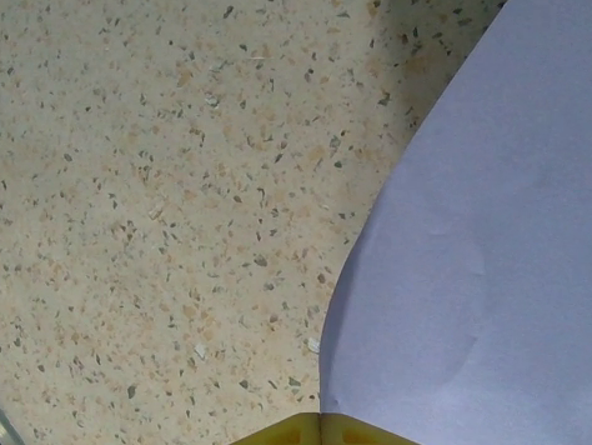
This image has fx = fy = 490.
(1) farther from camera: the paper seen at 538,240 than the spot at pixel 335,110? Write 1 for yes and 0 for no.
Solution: 0
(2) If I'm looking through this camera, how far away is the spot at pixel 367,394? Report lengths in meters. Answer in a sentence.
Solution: The distance between the lens and the spot at pixel 367,394 is 0.127 m.
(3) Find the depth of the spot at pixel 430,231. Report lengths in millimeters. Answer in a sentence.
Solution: The camera is separated from the spot at pixel 430,231 by 119 mm.
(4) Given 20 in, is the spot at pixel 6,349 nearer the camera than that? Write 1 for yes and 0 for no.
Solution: 1
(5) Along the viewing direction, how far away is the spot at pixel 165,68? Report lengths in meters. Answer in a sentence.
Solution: Measured from the camera, the spot at pixel 165,68 is 0.167 m away.
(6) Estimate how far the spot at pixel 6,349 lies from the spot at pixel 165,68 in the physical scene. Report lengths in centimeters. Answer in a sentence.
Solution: The spot at pixel 165,68 and the spot at pixel 6,349 are 13.6 cm apart.
